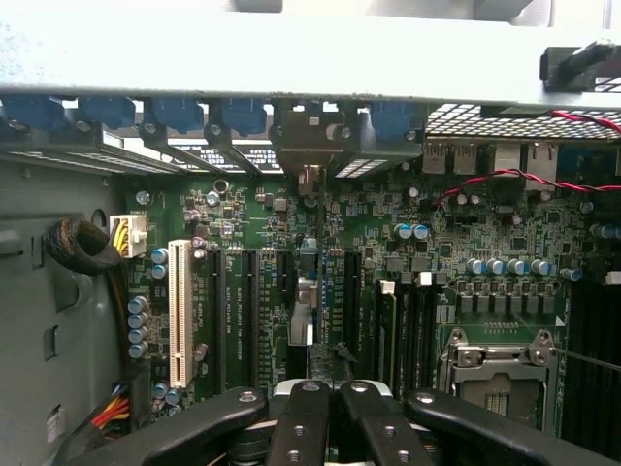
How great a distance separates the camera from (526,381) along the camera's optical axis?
0.24 metres

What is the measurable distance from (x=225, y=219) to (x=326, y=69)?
16.3cm

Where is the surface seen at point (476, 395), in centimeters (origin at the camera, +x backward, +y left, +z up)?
(-23.8, -10.5, -9.9)

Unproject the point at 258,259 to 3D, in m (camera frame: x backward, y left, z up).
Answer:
(-0.231, 0.031, -0.013)

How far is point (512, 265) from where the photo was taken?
23.3cm

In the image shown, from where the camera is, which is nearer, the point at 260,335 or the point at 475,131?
the point at 475,131

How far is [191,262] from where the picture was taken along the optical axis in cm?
22.6

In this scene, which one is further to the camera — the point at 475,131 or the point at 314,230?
the point at 314,230

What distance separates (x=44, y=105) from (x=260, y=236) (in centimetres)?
13.7

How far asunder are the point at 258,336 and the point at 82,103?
16.5cm

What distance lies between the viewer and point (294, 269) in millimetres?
231

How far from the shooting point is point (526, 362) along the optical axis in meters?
0.24

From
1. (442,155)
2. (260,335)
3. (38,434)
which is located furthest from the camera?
(260,335)

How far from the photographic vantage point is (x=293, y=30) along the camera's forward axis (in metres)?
0.08

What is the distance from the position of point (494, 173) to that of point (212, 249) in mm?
161

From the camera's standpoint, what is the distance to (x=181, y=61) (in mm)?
77

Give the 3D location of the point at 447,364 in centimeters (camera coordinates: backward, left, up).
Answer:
(-23.7, -8.6, -7.9)

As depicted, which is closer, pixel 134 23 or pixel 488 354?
pixel 134 23

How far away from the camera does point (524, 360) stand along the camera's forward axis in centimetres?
23.7

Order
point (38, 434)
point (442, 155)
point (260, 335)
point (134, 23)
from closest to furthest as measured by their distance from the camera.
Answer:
point (134, 23) → point (38, 434) → point (442, 155) → point (260, 335)

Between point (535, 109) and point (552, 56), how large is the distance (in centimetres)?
1.1

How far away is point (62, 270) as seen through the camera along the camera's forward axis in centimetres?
18.0

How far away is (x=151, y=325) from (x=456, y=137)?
0.671 feet
